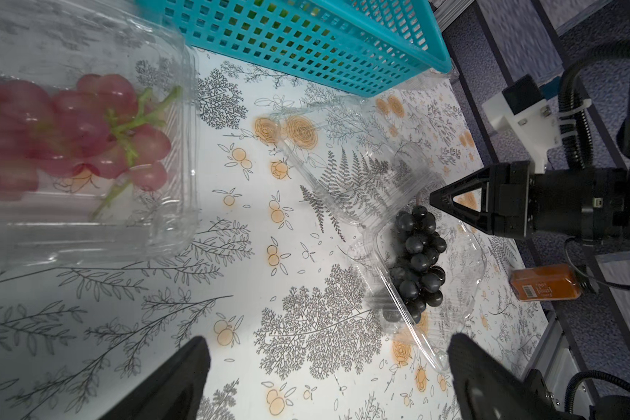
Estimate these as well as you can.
If the image were rotated by four quarter turns, would the container @ (x=49, y=36) sit on the left or right?
=> left
If the container @ (x=49, y=36) were knocked straight sideways toward the closer of the photo's left and right edges, which edge would it head for, right or left?
=> left
